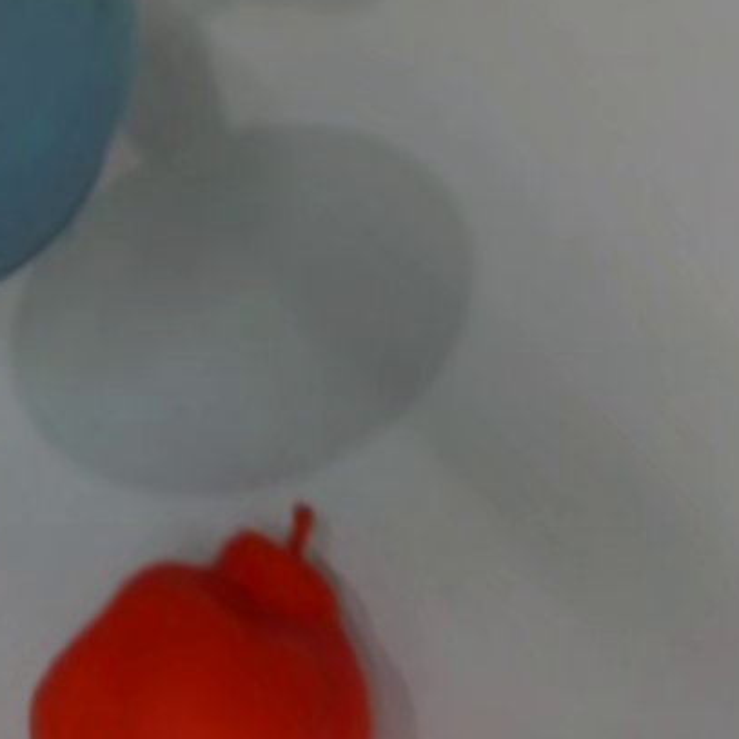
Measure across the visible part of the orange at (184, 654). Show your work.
True size ≈ 7.4 cm
Endpoints: (62, 654), (356, 654)
Size in pixels = 356 - 62 = 294 px
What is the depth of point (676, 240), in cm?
33.3
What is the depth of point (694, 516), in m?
0.289
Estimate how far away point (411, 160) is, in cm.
37.5
